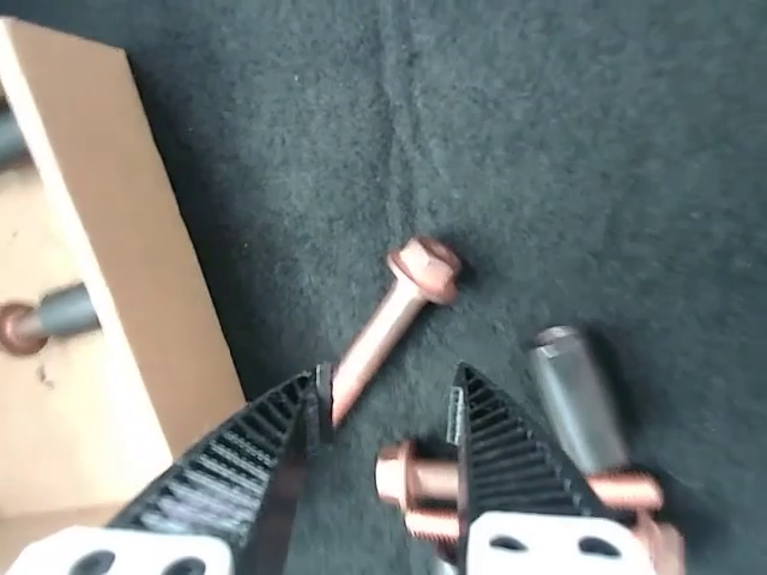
depth from camera for the spare sleeve
Approximately 140 mm.
What's the actual width across the spare sleeve?
Approximately 18 mm.
If I'm looking through this camera, how far away is the loose bolt?
Approximately 150 mm.
